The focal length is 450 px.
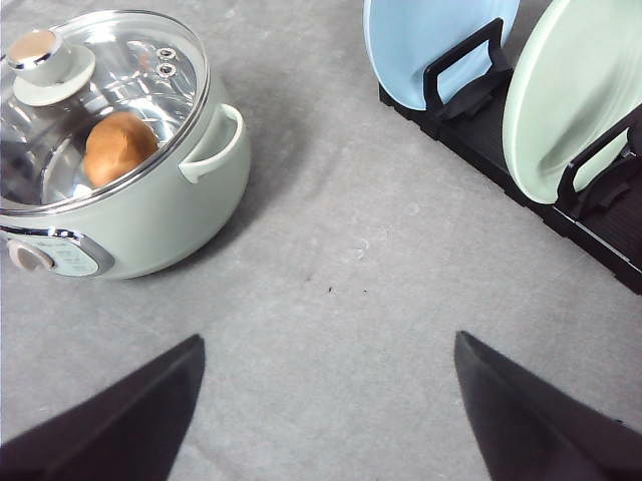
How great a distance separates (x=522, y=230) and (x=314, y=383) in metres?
0.239

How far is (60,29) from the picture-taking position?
44.5 cm

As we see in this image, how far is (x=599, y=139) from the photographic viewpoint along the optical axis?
14.79 inches

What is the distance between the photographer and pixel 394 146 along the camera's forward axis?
1.652ft

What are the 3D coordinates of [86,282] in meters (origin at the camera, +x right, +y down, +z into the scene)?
(-0.252, 0.044, 0.473)

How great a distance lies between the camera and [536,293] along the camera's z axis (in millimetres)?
399

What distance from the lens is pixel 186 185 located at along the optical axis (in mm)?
383

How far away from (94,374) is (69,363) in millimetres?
31

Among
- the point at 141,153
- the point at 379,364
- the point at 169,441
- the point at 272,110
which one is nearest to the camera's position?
the point at 169,441

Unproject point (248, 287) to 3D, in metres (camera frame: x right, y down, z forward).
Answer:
(-0.079, 0.046, 0.440)

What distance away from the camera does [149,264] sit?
16.60 inches

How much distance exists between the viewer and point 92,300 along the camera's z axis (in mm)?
461

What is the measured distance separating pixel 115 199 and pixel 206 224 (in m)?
0.091

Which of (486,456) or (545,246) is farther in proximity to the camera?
(545,246)

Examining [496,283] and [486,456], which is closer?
[486,456]

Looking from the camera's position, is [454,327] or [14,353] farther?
[14,353]

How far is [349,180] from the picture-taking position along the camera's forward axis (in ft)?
1.604

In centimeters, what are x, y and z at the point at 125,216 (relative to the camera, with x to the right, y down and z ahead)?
(-16.4, -1.8, 36.7)

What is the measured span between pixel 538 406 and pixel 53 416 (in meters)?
0.449

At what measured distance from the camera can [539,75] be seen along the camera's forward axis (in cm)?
33.1

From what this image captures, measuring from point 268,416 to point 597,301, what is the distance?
0.966 ft

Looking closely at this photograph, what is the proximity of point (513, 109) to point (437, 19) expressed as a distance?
0.622 feet

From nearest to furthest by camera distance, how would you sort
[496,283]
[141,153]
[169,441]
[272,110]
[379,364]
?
[169,441], [379,364], [496,283], [141,153], [272,110]
